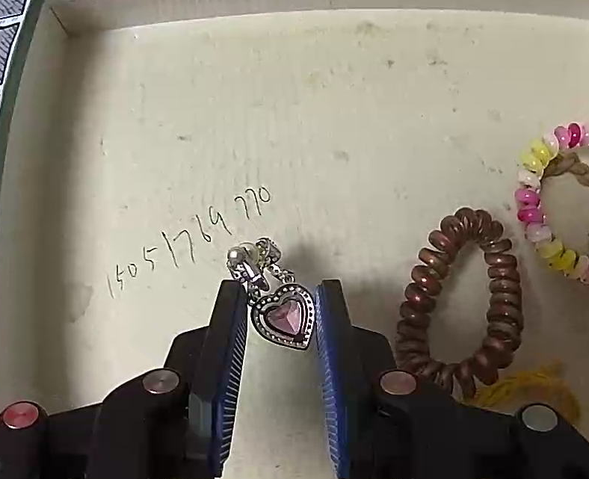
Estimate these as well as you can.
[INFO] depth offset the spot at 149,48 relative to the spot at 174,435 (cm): 10.1
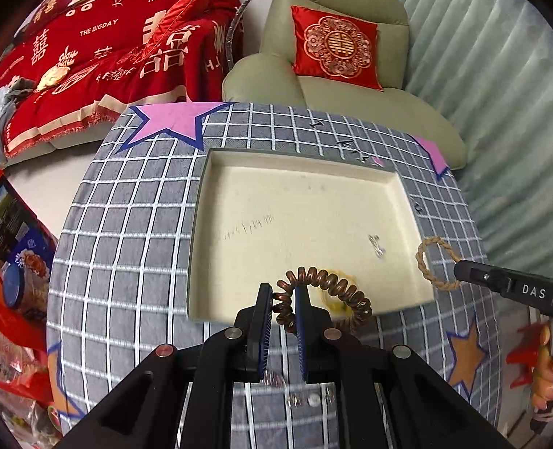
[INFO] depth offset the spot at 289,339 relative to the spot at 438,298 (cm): -5.0
